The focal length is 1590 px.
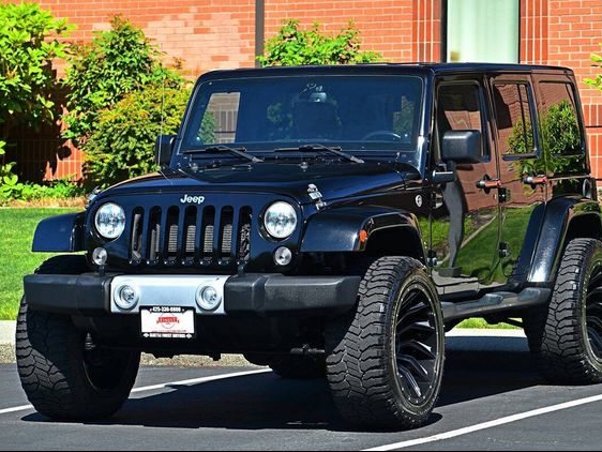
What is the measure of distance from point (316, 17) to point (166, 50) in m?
2.88

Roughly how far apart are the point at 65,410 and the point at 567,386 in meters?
3.46

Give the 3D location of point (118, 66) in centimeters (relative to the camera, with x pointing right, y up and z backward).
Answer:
(-302, 263, -2627)

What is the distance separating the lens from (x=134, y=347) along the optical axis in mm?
8487

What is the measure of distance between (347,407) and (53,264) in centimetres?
192

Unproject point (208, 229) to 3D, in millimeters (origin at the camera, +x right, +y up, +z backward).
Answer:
(-485, -20, -8333)

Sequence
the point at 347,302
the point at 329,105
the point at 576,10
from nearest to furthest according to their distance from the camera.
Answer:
the point at 347,302, the point at 329,105, the point at 576,10

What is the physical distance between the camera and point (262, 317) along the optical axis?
7.94 m

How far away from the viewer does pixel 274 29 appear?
26936 millimetres

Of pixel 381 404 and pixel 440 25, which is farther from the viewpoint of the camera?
pixel 440 25

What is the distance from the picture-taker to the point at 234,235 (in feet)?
26.9

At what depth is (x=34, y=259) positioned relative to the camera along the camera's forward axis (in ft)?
58.5

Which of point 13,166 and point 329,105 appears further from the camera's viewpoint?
point 13,166

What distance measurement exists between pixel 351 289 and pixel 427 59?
1871 centimetres

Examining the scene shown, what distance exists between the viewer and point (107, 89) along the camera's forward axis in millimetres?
26245

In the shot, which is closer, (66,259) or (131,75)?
(66,259)

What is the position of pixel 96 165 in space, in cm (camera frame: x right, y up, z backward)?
(-321, 95, -2506)

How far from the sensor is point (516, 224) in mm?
10269

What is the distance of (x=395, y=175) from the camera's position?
8.88 metres

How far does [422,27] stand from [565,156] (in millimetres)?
15344

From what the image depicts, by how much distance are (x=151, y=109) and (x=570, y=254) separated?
15.1 meters

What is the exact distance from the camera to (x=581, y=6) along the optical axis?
976 inches

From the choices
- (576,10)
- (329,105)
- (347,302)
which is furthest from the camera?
(576,10)
